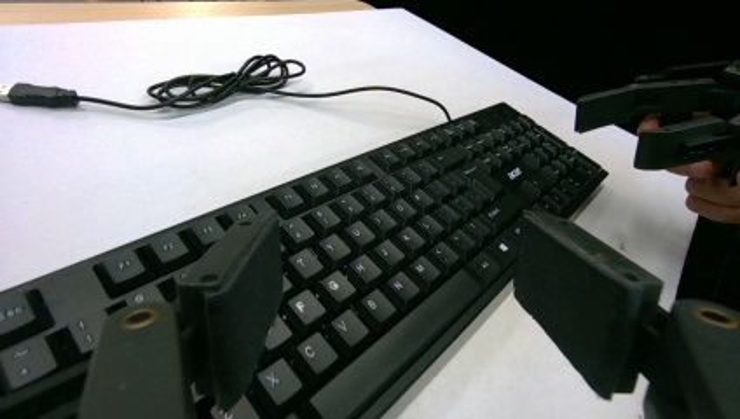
> What's the depth of pixel (461,184) in this frame?
1. 0.395 m 2. 0.184 m 3. 0.270 m 4. 0.580 m
3.
> What distance is pixel (383,299) from the camera at?
1. 0.184 m 2. 0.333 m 3. 1.085 m 4. 0.601 m
1.
> How far away does pixel (426,48) sit from the point where this was shot?
1. 0.522 m 2. 0.340 m
1.
> Distance of pixel (213,30) from the lens?
1. 0.390 m 2. 0.596 m
1.
> Looking at this photo, what's the depth of pixel (545,147)?
1. 0.352 m 2. 0.220 m
1.
> Is the camera more than 0.12 m away from pixel (255,191)?
1. Yes 2. No
1.
